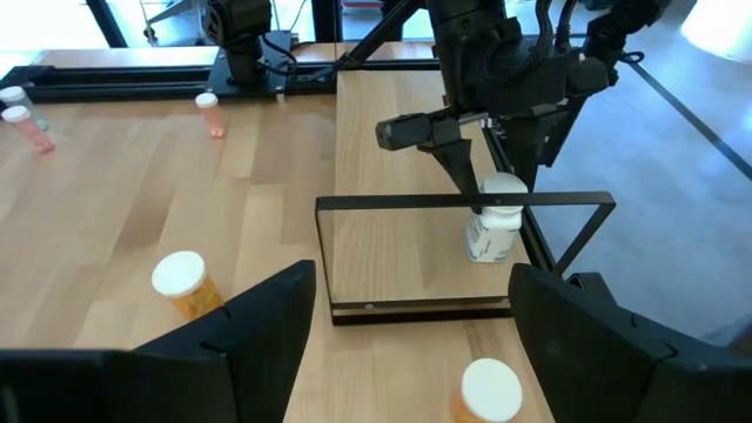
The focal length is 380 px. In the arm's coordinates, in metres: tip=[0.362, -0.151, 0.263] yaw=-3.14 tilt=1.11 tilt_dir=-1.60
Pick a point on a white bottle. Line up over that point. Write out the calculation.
White bottle: at (491, 229)
Going straight down, the gripper lands: below the picture
Error right in the picture ~ 0.098 m
Error up in the picture ~ 0.164 m
Picture right, in the arm's axes = (cos(yaw), sin(yaw)) = (cos(-3.14), sin(-3.14)) = (-1.000, -0.002)
Picture up, in the arm's axes = (-sin(yaw), cos(yaw)) = (0.002, -1.000)
Move = error right * picture right + error up * picture up = 0.098 * (-1.000, -0.002) + 0.164 * (0.002, -1.000) = (-0.098, -0.164) m
Goal = tip + move = (0.362, -0.151) + (-0.098, -0.164) = (0.264, -0.315) m
Distance to move = sqrt((-0.098)**2 + (-0.164)**2) = 0.191 m
Lined up already (within 0.02 m)? 0.191 >= 0.02, so no
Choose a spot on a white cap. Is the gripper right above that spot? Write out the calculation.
White cap: at (491, 387)
Going straight down, the gripper lands: below the picture
Error right in the picture ~ 0.085 m
Error up in the picture ~ 0.041 m
Picture right, in the arm's axes = (cos(yaw), sin(yaw)) = (cos(-3.14), sin(-3.14)) = (-1.000, -0.002)
Picture up, in the arm's axes = (-sin(yaw), cos(yaw)) = (0.002, -1.000)
Move = error right * picture right + error up * picture up = 0.085 * (-1.000, -0.002) + 0.041 * (0.002, -1.000) = (-0.085, -0.041) m
Goal = tip + move = (0.362, -0.151) + (-0.085, -0.041) = (0.277, -0.192) m
Distance to move = sqrt((-0.085)**2 + (-0.041)**2) = 0.094 m
Lined up (within 0.02 m)? 0.094 >= 0.02, so no
